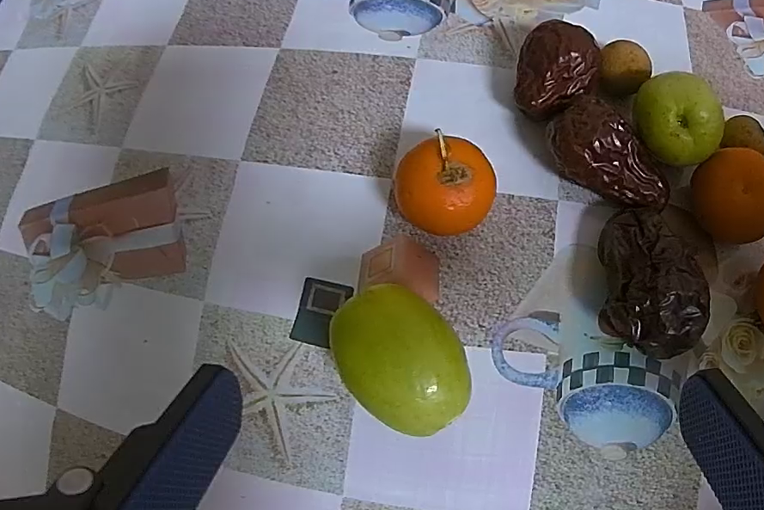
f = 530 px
With col = int(2 * x / width), which index would the orange at (736,188) get, column 0 or column 1? Answer in JSON.

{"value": "column 1"}

A gripper sweeps horizontally across the image from the right edge to the left edge. Which does it pass first, the green fruit at (396,352) or the small yellow fruit at (626,64)? Answer in JSON.

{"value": "the small yellow fruit"}

If the small yellow fruit at (626,64) were pushed a little toward the right edge of the frame, would it get farther from the centre? Answer in JSON.

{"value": "yes"}

Which would a vertical shutter slit moving right-to-left across the frame expose last, the orange at (736,188) or the green fruit at (396,352)? Answer in JSON.

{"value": "the green fruit"}

